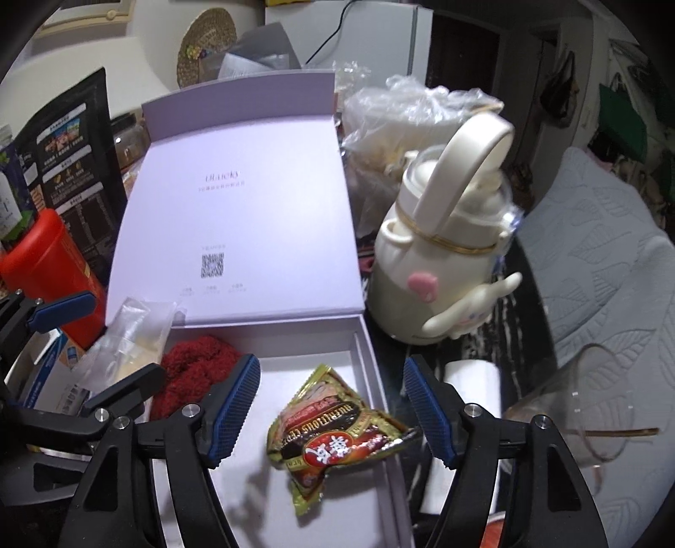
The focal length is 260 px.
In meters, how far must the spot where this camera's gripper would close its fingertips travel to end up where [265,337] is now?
0.080

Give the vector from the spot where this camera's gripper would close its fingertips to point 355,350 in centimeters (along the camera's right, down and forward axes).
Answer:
(1.7, 1.3, 7.1)

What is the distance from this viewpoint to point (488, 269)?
0.154 meters

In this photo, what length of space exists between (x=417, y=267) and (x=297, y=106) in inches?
8.52

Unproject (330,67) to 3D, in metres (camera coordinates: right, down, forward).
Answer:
(-0.003, -0.469, 0.405)

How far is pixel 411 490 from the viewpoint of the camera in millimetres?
147

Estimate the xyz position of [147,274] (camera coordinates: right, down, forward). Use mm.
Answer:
(-153, -11, 178)

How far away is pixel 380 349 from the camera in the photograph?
0.229 meters

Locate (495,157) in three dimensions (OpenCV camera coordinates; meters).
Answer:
(0.104, -0.083, 0.127)

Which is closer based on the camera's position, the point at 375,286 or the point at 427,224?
the point at 427,224

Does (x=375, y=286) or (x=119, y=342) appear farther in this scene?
(x=375, y=286)

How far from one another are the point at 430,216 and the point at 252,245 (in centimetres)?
12.9

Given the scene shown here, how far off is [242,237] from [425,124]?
194 mm

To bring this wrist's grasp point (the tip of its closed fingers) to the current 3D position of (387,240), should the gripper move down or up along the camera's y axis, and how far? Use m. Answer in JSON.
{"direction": "up", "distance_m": 0.067}

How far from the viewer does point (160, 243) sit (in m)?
0.186

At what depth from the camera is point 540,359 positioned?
0.219 metres

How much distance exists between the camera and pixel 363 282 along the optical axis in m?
0.276

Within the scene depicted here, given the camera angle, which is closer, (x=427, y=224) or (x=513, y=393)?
(x=427, y=224)

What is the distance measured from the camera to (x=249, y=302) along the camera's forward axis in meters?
0.179

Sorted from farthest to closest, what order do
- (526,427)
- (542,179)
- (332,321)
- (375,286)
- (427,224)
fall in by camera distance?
(542,179) → (375,286) → (332,321) → (427,224) → (526,427)

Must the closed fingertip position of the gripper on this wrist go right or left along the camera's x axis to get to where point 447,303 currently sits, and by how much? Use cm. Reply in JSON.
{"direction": "right", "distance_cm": 7.5}

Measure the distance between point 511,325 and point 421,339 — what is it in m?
0.141

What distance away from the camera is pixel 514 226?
0.128m

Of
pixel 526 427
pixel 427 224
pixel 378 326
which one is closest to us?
pixel 526 427

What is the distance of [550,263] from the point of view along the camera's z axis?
457mm

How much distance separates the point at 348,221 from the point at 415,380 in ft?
0.457

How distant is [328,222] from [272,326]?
0.297 feet
